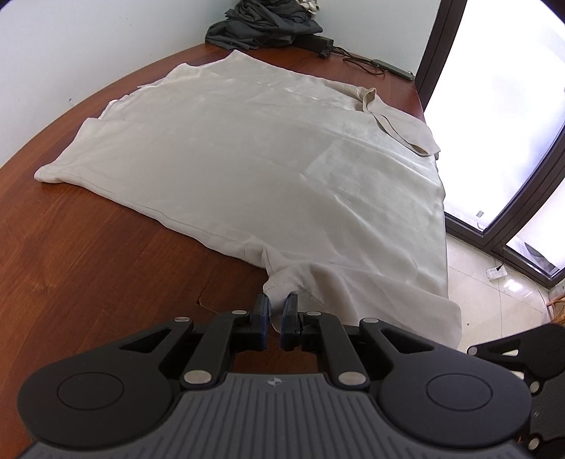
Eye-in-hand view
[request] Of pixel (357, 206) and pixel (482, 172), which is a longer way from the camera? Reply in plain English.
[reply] Pixel (482, 172).
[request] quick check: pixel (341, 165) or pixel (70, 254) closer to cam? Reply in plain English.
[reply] The nearer one is pixel (70, 254).
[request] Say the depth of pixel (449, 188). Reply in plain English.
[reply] The depth is 1.227 meters.
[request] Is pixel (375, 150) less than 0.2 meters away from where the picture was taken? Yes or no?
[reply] No
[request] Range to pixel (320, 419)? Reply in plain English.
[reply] Approximately 0.046 meters.
